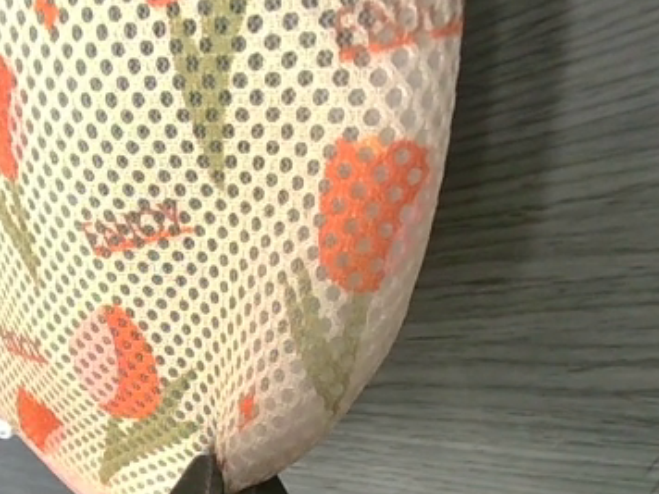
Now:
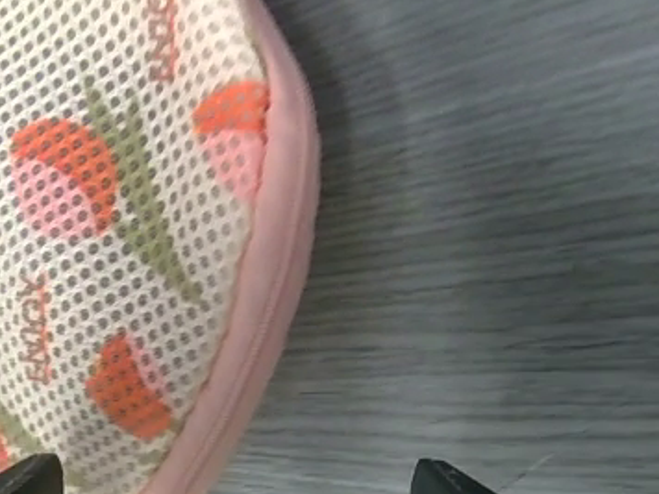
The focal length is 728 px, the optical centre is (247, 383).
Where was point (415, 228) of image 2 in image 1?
[559, 125]
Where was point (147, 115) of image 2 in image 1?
moved
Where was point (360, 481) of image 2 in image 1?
[481, 443]
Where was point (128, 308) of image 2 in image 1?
moved
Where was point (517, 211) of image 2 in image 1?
out of view
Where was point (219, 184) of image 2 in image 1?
moved
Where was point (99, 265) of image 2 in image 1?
moved
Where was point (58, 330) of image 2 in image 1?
moved
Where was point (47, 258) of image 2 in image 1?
moved
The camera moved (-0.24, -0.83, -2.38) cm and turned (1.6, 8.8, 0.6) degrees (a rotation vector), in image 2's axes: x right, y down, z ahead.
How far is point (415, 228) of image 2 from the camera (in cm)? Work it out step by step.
Same point in image 1: (559, 125)
Lens distortion: small
Without the rotation = (559, 125) rotated by (-1.6, -8.8, -0.6) degrees = (429, 158)
Shift in y = 158 - 228 = -70 px
Pixels from centre = 158 - 383 = -225 px
Depth = (focal length * move down - pixels from centre * move ahead) / shift = (728 * (-0.83) - (-225) * (-2.38)) / (-70) = (-604.24 - 535.5) / (-70) = -1139.74 / (-70) = 16.3 cm
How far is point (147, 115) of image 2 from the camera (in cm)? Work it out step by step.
Same point in image 1: it moved, so can't triangulate
Depth: about 13.5 cm
